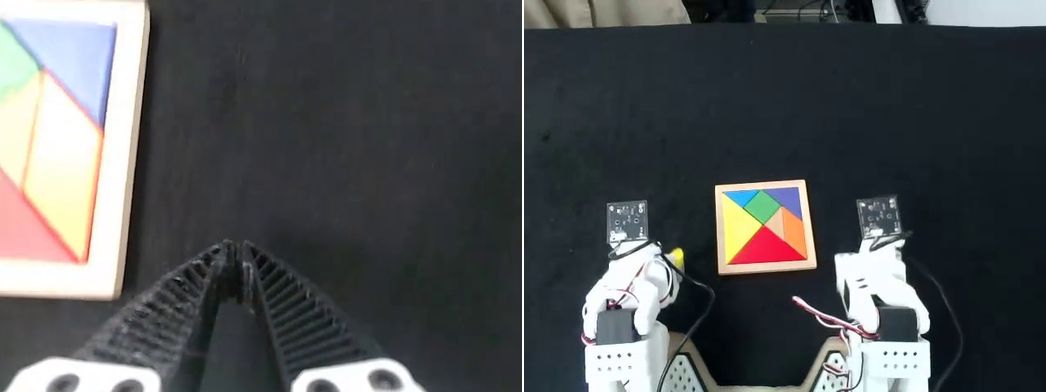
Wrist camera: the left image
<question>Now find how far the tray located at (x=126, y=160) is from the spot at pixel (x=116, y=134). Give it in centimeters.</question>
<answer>about 1.2 centimeters</answer>
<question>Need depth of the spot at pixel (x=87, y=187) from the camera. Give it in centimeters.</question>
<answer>about 15.5 centimeters</answer>
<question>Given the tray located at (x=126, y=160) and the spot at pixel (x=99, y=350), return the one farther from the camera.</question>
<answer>the tray located at (x=126, y=160)</answer>
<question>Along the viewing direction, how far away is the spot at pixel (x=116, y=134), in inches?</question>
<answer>about 6.3 inches</answer>
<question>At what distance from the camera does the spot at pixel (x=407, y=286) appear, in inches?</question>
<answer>about 6.7 inches</answer>
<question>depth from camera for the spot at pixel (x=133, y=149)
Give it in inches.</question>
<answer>about 6.4 inches</answer>
